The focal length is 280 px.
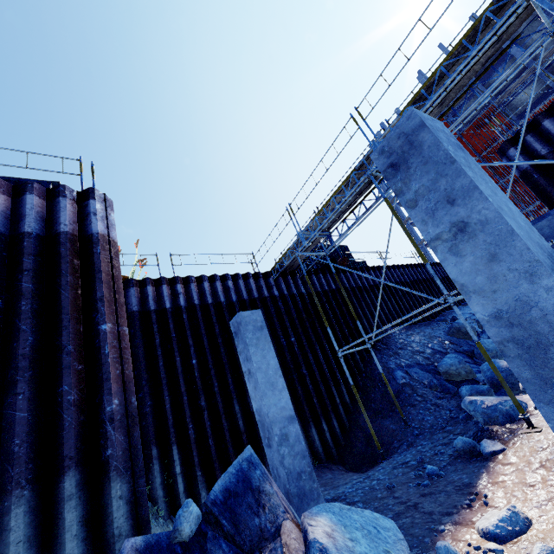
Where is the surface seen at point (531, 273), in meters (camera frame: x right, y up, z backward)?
(1.93, 0.03, -2.10)

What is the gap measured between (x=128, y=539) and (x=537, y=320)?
3.81 m

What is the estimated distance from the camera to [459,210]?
2.49 m

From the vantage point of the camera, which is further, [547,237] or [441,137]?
[547,237]

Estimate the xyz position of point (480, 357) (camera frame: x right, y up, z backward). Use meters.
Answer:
(8.33, -3.27, -11.31)

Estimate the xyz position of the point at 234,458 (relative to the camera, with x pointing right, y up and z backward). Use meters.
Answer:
(-1.26, -5.31, -8.12)

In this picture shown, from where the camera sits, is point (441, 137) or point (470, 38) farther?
point (470, 38)

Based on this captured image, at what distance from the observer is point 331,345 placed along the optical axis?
39.6ft

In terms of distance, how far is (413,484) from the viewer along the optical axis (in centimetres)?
560

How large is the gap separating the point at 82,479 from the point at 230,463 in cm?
524

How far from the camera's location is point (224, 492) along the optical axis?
322 cm

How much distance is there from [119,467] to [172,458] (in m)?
4.26

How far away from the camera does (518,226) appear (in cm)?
229

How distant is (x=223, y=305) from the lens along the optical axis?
1059cm

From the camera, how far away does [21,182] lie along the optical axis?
791cm

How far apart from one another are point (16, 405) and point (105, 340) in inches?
50.6

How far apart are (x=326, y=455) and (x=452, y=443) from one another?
4.35m

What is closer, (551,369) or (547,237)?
(551,369)

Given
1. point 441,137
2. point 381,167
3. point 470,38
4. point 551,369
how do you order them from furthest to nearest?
point 470,38, point 381,167, point 441,137, point 551,369

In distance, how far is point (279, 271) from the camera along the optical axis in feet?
42.5

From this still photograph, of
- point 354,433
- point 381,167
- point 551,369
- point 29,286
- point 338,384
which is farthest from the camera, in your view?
point 338,384

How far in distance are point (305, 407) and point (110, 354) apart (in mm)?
7427

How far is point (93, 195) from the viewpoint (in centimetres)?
593
